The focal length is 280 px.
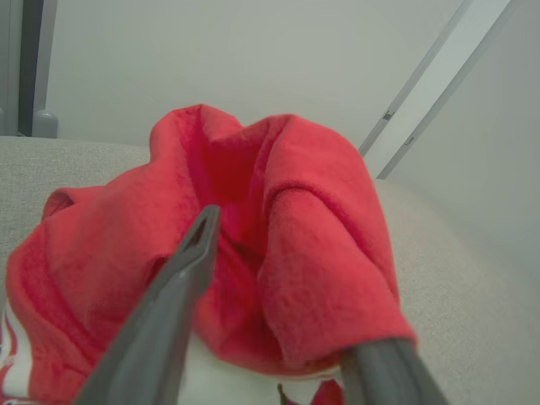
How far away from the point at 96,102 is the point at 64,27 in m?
0.133

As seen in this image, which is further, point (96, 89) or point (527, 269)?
point (527, 269)

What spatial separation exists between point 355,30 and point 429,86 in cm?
41.0

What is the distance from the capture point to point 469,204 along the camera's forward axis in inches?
31.65

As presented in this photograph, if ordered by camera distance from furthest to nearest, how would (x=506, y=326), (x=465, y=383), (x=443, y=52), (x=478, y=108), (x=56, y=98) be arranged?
1. (x=443, y=52)
2. (x=478, y=108)
3. (x=56, y=98)
4. (x=506, y=326)
5. (x=465, y=383)

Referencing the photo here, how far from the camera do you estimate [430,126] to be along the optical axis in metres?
0.943

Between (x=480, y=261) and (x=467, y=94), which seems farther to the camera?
(x=467, y=94)

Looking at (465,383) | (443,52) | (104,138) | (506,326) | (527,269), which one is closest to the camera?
(465,383)

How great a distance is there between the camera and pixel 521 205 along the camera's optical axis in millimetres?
716

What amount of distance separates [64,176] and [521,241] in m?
0.968

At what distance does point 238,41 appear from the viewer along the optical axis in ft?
1.949

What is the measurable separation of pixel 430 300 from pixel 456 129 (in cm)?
77.2

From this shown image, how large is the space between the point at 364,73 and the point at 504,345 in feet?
2.657

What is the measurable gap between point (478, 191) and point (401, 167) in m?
0.273

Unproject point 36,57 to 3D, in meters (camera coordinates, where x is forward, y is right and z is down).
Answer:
(0.427, -0.385, -0.240)

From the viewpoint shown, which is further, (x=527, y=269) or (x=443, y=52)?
(x=443, y=52)

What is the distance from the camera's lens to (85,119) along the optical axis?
53.2cm

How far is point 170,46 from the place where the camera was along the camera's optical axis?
0.529m

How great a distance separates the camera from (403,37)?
857 millimetres

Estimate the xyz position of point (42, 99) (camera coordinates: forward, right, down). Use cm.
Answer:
(47.0, -40.8, -18.5)

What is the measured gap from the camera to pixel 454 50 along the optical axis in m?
0.891

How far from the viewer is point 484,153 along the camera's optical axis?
799 millimetres

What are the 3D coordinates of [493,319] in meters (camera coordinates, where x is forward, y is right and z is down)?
(0.337, 0.279, 0.147)
